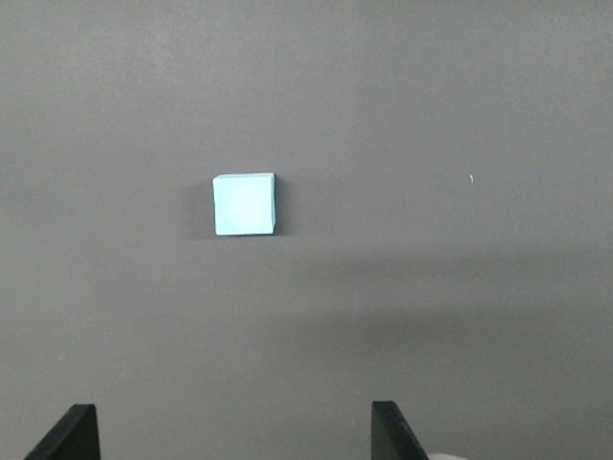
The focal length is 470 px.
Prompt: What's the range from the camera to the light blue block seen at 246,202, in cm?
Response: 49.3 cm

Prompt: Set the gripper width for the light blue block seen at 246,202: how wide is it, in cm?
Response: 6.4 cm

